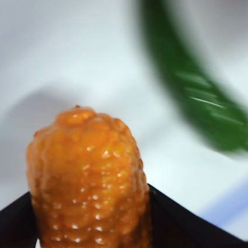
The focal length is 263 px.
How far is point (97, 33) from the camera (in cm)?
16.2
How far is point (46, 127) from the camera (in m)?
0.10
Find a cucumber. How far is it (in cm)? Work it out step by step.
Pixel: (194, 87)
Edges: (140, 11), (242, 151)
Size in pixels = √((242 − 140)² + (151 − 11)²) = 173 px
True size ≈ 12.1 cm
Distance = focal length × true size ÷ size in pixels = 263 × 12.1 ÷ 173 = 18.4 cm
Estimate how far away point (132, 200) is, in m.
0.10
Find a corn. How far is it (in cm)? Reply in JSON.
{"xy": [88, 198], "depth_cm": 9.2}
